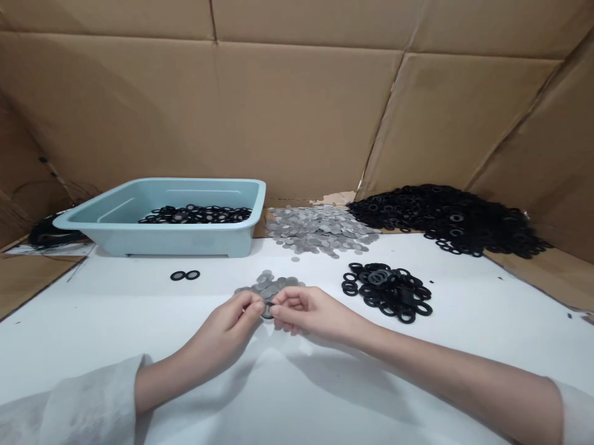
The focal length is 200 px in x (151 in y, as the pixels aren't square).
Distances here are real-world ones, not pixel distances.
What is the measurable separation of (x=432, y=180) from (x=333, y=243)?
16.48 inches

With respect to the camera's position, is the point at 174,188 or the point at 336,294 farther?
the point at 174,188

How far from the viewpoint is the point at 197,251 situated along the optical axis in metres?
0.373

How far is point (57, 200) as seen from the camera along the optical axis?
1.498 ft

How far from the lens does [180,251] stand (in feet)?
1.215

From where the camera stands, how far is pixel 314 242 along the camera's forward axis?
438 mm

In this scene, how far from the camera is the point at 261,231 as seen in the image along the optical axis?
0.468 meters

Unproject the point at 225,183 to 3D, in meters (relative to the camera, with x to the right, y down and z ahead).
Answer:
(-0.177, -0.128, 0.475)

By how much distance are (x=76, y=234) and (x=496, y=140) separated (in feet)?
3.291

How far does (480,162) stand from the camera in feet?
1.902

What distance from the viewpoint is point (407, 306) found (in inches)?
12.01

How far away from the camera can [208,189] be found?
481mm

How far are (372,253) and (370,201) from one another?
22.8 centimetres

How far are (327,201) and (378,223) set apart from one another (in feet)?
0.577

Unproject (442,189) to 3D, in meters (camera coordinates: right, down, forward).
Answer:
(0.408, -0.123, 0.589)

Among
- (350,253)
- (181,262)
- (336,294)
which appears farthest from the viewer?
(350,253)

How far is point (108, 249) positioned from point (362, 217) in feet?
1.860

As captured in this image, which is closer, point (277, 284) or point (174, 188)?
point (277, 284)

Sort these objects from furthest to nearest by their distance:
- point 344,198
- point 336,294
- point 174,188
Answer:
point 344,198
point 174,188
point 336,294

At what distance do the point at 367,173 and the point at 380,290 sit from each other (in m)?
0.399

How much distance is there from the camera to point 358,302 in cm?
31.5

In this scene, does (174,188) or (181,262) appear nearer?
(181,262)

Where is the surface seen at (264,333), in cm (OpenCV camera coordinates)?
(-4.2, 19.2, 25.9)
